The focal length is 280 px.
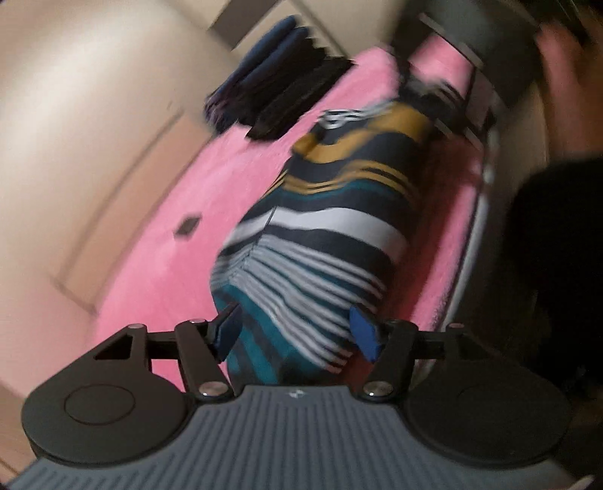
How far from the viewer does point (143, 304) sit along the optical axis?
0.626 meters

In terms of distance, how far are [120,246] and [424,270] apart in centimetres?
168.9

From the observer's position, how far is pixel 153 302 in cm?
56.9

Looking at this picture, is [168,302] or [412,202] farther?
[168,302]

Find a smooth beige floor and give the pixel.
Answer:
(75, 113)

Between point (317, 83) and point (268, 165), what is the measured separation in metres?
0.288

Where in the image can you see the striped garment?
(339,211)

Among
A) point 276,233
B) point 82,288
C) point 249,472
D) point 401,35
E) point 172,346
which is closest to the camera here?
point 249,472

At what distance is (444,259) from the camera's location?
0.569 feet

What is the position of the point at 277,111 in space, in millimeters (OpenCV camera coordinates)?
(-57, -345, 649)

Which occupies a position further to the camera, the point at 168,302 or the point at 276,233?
the point at 168,302

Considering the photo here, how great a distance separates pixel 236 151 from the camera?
34.89 inches

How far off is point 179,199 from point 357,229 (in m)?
1.111

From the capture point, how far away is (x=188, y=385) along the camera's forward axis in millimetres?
63

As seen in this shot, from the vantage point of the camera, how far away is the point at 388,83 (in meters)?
0.436

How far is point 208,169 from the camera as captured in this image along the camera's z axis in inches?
41.62

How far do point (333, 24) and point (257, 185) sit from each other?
1.612m

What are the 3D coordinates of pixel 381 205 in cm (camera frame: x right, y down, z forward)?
(5.7, -3.0, 19.1)

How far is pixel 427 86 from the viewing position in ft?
0.615
